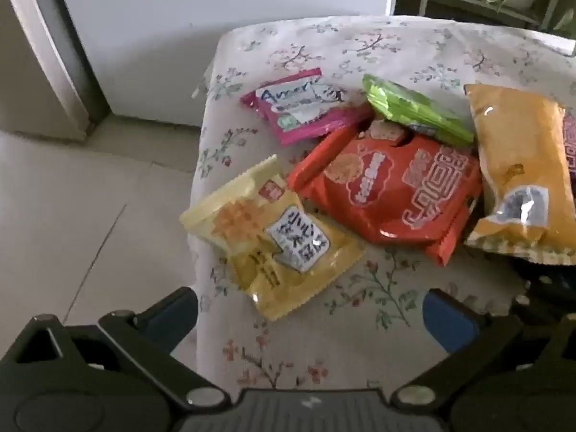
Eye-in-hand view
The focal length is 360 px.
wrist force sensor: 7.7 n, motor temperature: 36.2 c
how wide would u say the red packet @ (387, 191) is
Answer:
That'd be about 0.095 m.
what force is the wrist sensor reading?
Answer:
the wrist force sensor reads 7.7 n.
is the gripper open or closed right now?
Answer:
it's open
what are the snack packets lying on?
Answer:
a floral cloth
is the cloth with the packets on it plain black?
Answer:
no, it's whitish with a floral pattern
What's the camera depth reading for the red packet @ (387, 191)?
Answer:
It's about 0.188 m away.
